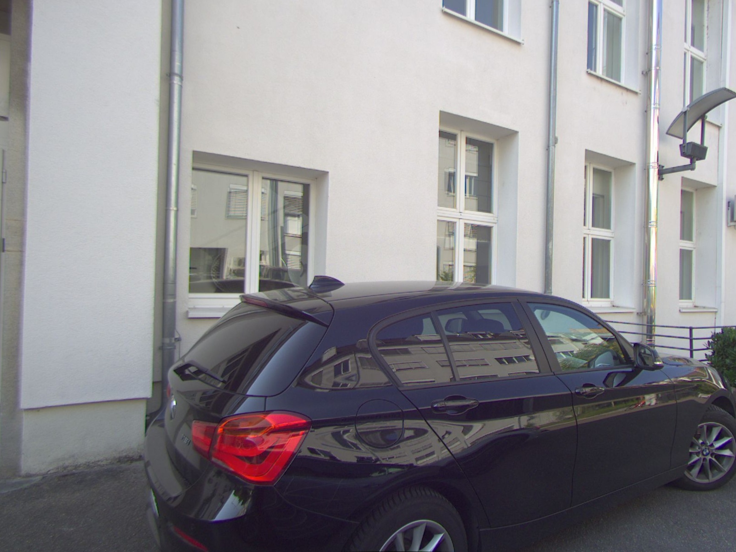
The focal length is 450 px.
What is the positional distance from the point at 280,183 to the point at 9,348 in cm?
379

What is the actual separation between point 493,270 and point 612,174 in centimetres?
330

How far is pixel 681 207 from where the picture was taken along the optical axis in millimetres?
9259

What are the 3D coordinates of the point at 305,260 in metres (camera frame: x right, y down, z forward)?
(-0.70, -0.18, 5.23)

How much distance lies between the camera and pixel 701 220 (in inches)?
351

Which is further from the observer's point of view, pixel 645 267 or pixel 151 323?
pixel 645 267

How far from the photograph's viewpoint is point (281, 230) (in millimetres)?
9035

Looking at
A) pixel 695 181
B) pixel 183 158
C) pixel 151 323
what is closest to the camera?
pixel 151 323

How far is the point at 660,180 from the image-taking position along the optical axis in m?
7.87

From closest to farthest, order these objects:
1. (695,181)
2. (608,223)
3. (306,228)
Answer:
1. (306,228)
2. (608,223)
3. (695,181)

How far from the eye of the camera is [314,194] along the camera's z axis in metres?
5.10

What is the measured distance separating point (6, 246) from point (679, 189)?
1107cm

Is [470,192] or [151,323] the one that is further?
[470,192]

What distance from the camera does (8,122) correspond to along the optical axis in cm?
329

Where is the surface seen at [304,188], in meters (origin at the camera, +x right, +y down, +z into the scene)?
(-0.71, -0.96, 5.25)

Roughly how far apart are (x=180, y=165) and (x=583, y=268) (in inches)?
248

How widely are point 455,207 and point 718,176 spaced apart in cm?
643

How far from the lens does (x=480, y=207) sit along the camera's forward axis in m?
6.88

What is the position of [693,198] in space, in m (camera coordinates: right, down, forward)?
(6.82, -1.56, 9.05)

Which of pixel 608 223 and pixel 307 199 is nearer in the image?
pixel 307 199

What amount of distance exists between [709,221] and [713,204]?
0.34 m

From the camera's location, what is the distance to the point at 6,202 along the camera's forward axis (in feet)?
10.8

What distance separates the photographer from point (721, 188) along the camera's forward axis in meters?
8.98
